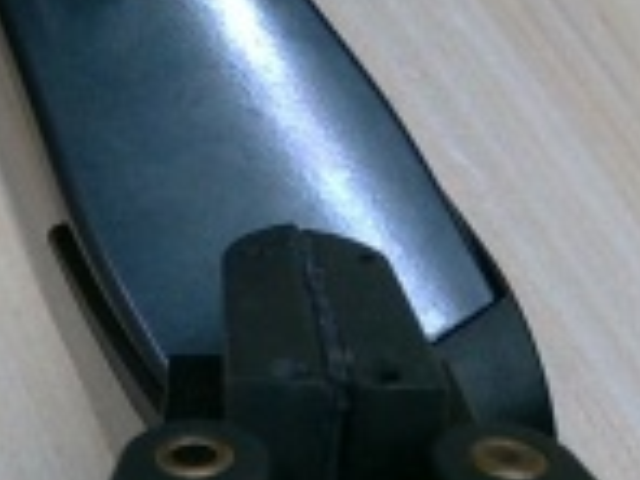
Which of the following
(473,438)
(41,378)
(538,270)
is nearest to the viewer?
(473,438)

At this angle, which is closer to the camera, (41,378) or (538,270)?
(41,378)

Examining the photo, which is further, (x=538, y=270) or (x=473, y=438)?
(x=538, y=270)

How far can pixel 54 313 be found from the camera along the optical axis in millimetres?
126

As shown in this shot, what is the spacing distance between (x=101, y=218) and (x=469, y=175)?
0.193ft

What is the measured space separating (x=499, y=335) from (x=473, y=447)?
48mm

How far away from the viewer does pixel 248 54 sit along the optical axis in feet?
0.429

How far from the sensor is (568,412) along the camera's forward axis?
13.5cm

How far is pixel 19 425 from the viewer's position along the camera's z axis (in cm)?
11.9

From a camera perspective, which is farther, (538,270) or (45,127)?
(538,270)

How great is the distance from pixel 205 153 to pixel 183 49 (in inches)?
0.65

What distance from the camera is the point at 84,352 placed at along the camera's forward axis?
4.92 inches

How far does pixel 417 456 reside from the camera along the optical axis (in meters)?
0.077

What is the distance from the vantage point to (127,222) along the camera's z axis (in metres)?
0.118

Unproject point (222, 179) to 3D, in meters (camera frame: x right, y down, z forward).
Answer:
(-0.013, -0.008, 0.122)

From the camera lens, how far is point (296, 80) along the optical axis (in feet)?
0.428

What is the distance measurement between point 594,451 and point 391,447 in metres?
0.066

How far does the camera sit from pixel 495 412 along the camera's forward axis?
0.114 meters

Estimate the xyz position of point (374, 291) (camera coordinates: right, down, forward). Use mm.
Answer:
(5, 5, 90)

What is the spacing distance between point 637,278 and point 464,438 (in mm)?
79

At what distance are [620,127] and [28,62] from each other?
0.093 meters

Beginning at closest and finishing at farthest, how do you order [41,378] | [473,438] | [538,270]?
1. [473,438]
2. [41,378]
3. [538,270]

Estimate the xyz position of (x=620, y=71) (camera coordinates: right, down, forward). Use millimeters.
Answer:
(49, -28, 161)
